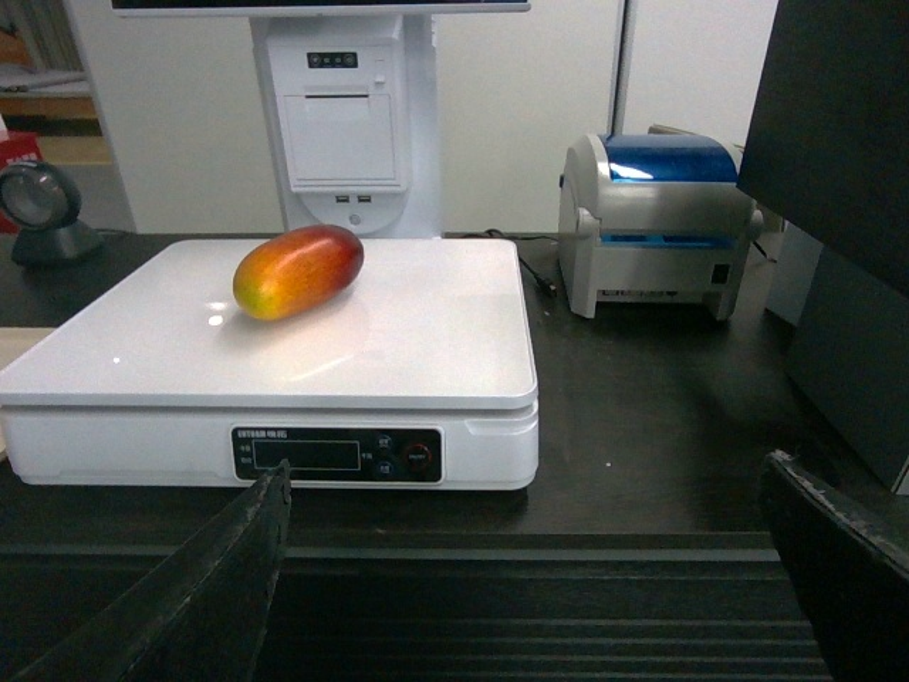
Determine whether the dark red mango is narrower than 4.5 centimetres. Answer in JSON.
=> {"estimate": false}
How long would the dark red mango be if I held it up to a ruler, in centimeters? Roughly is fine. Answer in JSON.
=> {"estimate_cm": 11}
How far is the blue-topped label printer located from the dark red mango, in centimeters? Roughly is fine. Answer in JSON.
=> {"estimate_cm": 36}
